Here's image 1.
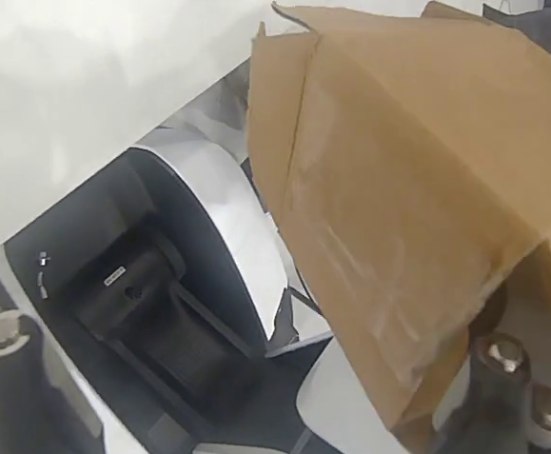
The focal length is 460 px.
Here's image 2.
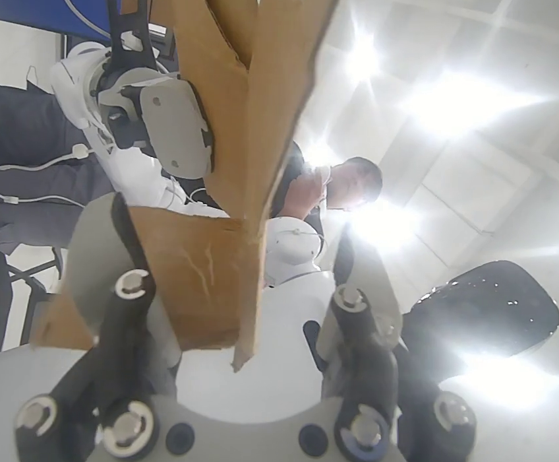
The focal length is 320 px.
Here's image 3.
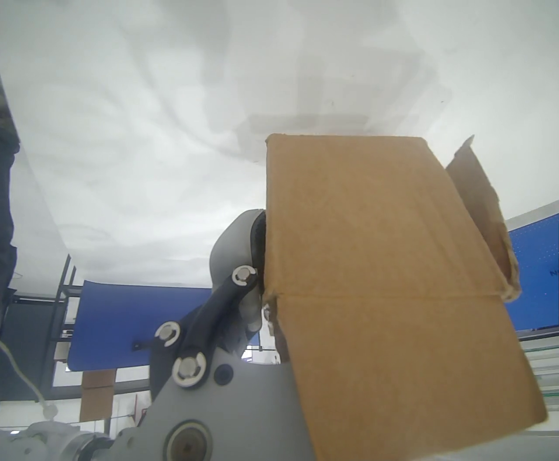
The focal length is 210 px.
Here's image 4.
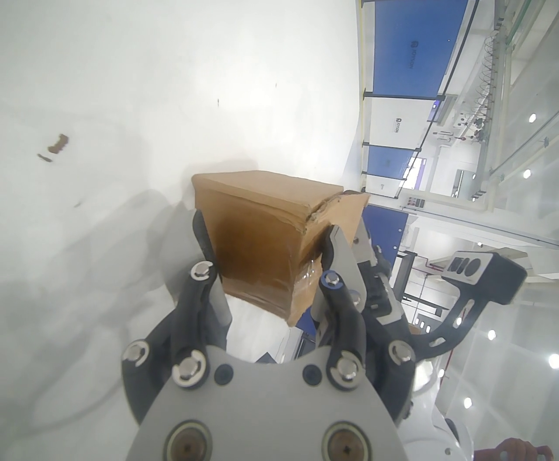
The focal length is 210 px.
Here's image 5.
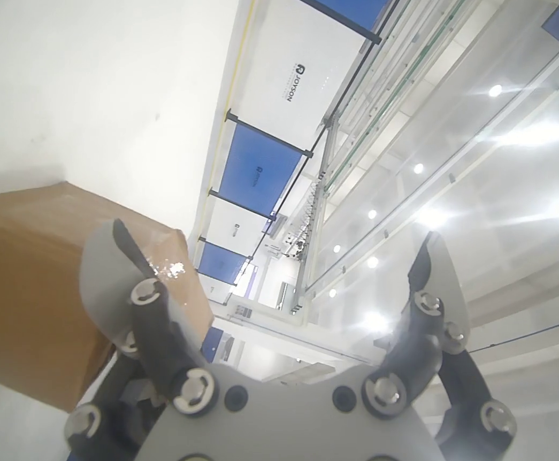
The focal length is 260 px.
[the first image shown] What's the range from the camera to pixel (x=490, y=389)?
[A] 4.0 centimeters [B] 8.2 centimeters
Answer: [B]
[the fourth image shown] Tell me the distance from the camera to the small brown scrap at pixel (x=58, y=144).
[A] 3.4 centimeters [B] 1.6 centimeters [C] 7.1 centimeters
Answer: [C]
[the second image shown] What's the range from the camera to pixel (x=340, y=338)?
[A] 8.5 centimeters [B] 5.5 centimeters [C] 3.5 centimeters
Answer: [A]
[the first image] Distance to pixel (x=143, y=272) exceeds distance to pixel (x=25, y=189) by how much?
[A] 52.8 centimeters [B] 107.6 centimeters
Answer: [A]
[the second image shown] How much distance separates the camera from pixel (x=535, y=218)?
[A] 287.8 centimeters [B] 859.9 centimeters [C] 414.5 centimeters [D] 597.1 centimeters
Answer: [C]
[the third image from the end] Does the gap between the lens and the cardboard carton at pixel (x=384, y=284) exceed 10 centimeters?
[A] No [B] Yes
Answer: [A]
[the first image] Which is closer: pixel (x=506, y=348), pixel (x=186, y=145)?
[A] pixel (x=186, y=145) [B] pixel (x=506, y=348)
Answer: [B]
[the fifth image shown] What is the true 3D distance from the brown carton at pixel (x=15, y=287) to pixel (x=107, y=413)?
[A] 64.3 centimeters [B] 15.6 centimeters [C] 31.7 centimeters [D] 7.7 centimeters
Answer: [D]
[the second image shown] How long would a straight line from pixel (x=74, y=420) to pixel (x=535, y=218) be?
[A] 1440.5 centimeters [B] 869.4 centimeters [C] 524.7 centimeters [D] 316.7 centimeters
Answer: [C]
